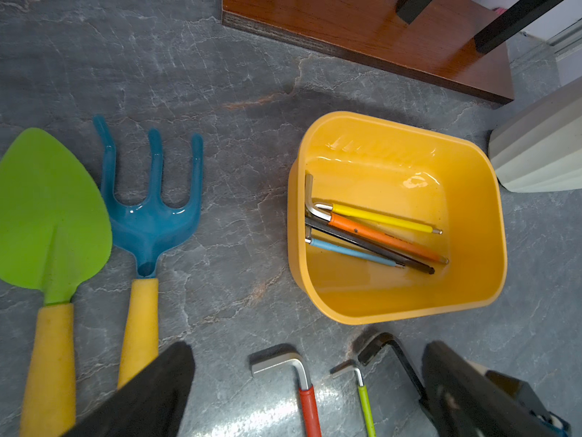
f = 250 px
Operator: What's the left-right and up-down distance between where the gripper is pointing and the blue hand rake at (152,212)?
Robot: You'd go 12.1 centimeters left and 0.2 centimeters up.
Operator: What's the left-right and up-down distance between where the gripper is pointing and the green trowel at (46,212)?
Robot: You'd go 18.0 centimeters left and 1.3 centimeters up.
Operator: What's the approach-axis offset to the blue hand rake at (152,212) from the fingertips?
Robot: 11.4 centimeters forward.
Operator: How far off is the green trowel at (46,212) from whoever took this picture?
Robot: The green trowel at (46,212) sits about 17.1 centimeters away.
